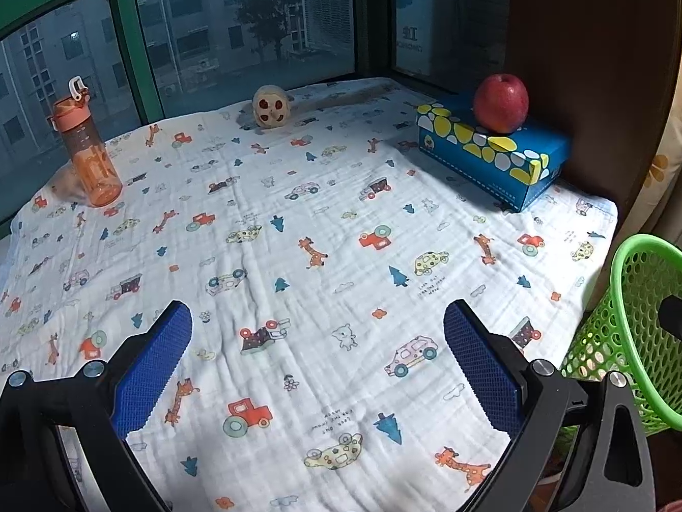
Q1. If you stood opposite the camera facing the lens, which side is the orange bottle located at (x=71, y=117) on, left or right?
a) right b) left
A1. a)

Q2. Someone sees this photo reflected in a mirror. Which half, right or left, should they look at to find the orange bottle located at (x=71, y=117)?
a) left b) right
A2. b)

